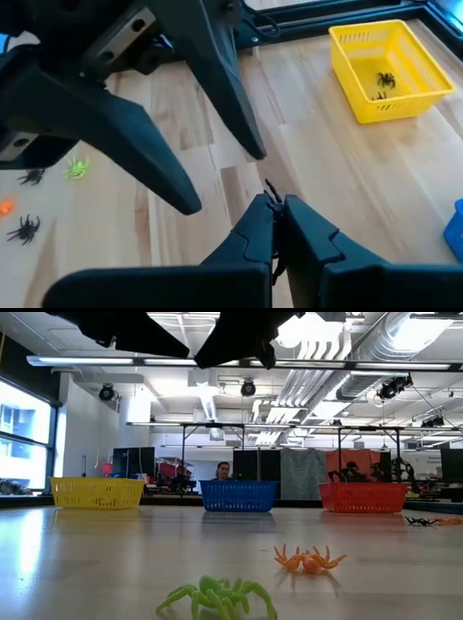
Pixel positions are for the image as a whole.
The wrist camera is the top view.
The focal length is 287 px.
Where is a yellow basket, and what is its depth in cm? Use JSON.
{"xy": [430, 72], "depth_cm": 37.0}
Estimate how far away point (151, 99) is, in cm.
42.0
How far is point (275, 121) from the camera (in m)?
0.391
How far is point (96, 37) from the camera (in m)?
0.117
